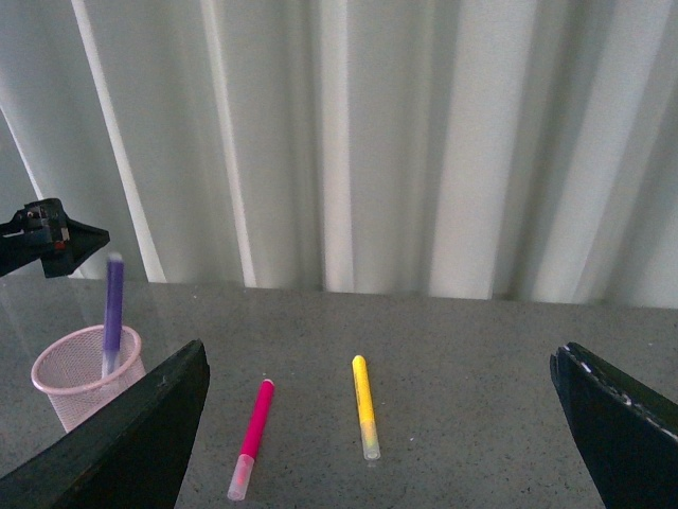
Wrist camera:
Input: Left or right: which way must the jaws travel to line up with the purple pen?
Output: left
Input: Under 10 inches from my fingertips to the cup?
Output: nope
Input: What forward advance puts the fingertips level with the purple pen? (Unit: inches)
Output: roughly 10.7 inches
